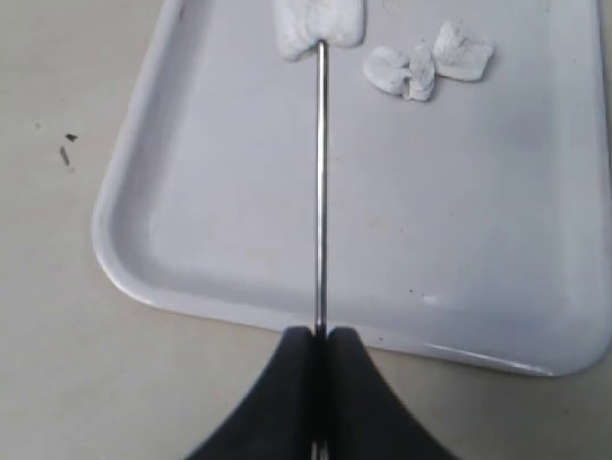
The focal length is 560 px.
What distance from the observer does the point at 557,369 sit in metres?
0.20

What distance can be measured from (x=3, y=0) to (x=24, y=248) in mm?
107

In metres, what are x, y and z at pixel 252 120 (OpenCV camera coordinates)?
(-0.021, -0.044, 0.224)

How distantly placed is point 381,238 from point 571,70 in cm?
12.7

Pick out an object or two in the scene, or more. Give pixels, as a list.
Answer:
- metal skewer (320, 198)

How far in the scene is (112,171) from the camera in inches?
7.92

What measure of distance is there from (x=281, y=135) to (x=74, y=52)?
0.09 metres

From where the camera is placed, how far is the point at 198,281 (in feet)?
0.65

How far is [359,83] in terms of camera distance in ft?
0.78

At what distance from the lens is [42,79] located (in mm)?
218

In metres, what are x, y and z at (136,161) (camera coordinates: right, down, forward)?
(-0.062, -0.025, 0.206)

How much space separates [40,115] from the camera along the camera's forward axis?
21.3 cm

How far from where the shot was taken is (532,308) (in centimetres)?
21.0

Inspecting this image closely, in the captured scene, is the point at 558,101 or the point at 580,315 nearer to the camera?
the point at 580,315

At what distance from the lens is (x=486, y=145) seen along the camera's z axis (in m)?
0.23

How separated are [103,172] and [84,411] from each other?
0.08m
